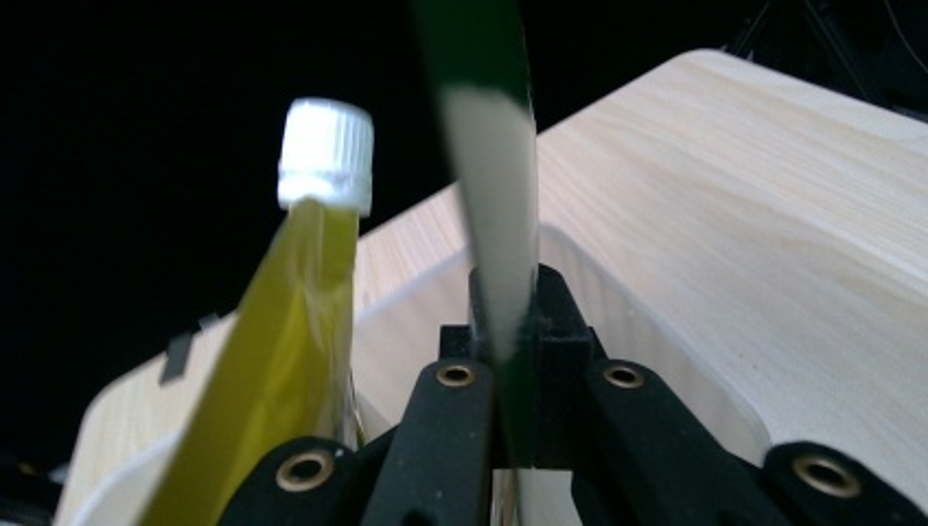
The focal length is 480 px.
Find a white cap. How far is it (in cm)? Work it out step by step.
Location: (327, 152)
Edge pixels: (282, 151), (372, 160)
Size in pixels = √((372 - 282)² + (160 - 151)²) = 90 px
Physical size ≈ 1.9 cm
Distance from the camera = focal length × physical size / size in pixels = 480 × 1.9 / 90 = 10.1 cm
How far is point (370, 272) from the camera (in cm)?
37.3
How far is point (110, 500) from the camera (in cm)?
31.7
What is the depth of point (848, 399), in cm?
20.2
